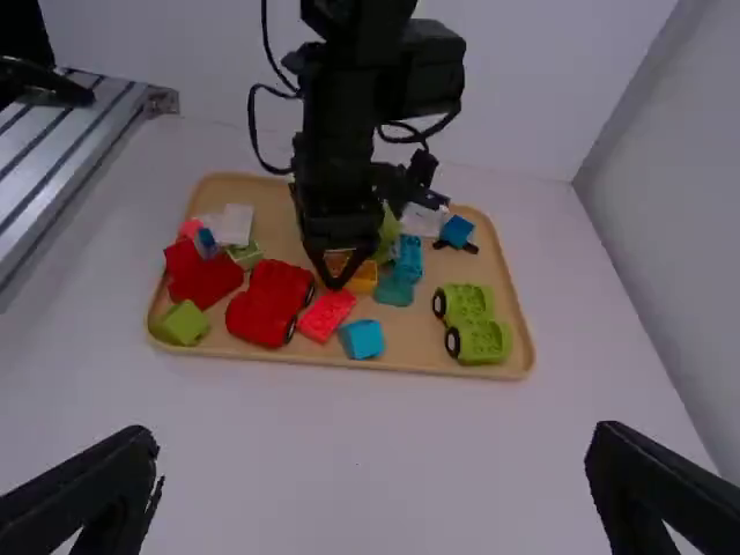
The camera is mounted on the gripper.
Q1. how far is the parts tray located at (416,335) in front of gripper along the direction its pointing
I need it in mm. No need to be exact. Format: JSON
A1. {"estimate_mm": 321}

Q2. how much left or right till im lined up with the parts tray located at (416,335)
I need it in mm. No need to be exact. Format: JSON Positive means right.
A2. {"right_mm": 44}

